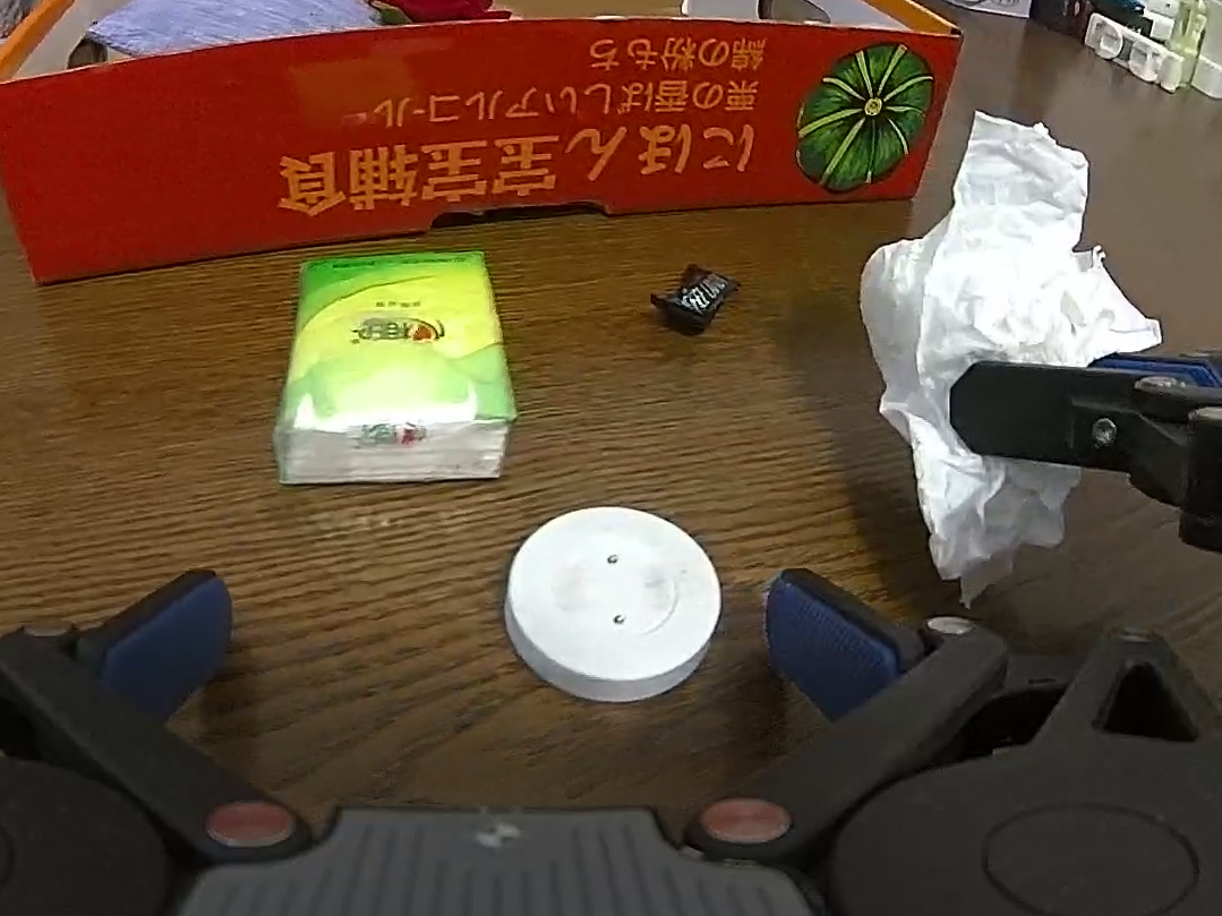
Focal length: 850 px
The width across the disc located at (609, 591) works out to 4.1 cm.
As far as I can tell, the disc located at (609, 591) is 15.6 cm from the camera.
Measured in 3D, the distance from the disc located at (609, 591) to the lavender cloth located at (207, 3) is 22.8 cm.
